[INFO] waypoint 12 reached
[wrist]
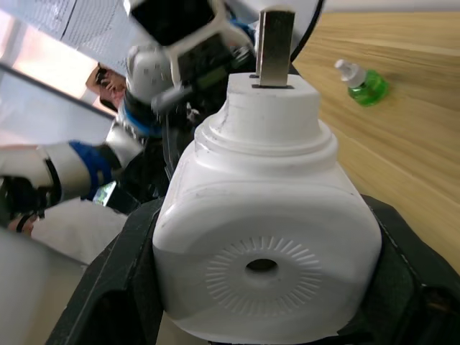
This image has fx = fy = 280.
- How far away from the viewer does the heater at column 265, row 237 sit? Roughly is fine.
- Approximately 0.07 m.
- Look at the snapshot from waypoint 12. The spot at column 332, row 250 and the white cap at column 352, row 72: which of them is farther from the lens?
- The white cap at column 352, row 72.
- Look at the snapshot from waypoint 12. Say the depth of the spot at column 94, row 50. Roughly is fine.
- Approximately 1.16 m.
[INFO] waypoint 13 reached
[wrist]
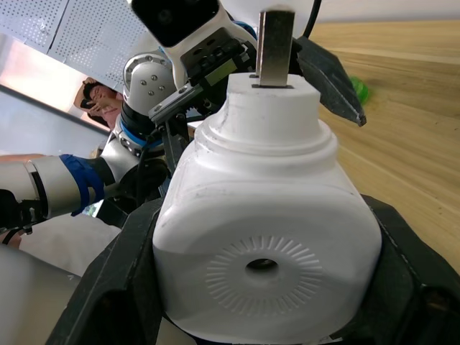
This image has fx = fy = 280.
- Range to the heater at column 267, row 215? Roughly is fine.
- Approximately 0.06 m.
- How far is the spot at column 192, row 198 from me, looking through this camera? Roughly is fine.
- Approximately 0.06 m.
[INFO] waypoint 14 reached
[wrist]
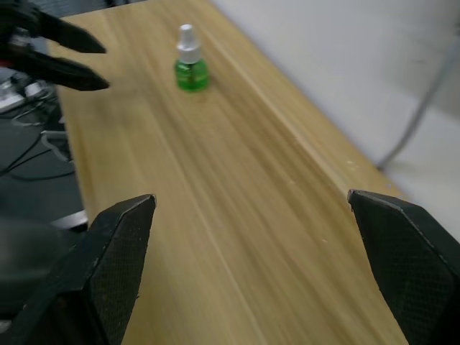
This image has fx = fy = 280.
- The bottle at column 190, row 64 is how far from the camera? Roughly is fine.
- Approximately 0.34 m.
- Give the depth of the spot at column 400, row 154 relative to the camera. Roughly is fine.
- Approximately 0.27 m.
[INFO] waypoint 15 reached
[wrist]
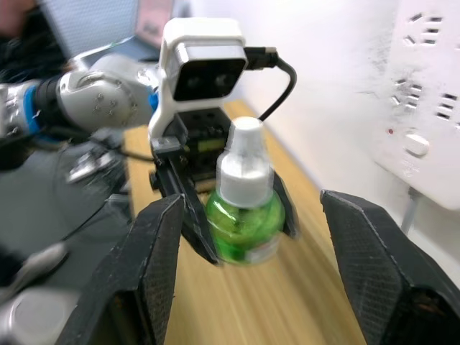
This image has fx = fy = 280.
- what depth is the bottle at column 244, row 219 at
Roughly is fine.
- Approximately 0.14 m.
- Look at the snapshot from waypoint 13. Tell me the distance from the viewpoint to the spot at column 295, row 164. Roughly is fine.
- Approximately 0.06 m.
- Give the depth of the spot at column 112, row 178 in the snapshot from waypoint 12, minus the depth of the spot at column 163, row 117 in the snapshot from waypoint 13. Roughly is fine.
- 0.17 m.
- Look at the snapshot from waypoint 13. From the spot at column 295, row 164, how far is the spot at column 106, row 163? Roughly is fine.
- Approximately 0.30 m.
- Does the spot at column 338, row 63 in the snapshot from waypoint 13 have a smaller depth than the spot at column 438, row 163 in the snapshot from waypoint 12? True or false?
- True.
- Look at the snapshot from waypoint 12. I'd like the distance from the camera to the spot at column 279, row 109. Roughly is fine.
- Approximately 0.06 m.
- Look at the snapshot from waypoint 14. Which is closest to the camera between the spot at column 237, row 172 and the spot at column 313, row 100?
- The spot at column 237, row 172.
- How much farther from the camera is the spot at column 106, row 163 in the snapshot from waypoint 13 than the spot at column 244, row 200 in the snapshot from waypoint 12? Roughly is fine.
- 0.25 m.
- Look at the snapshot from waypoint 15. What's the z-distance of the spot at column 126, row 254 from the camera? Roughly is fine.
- Approximately 0.07 m.
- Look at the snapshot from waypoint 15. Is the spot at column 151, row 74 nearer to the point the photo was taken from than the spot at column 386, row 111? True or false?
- False.
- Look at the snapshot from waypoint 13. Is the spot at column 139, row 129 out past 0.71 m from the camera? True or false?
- False.
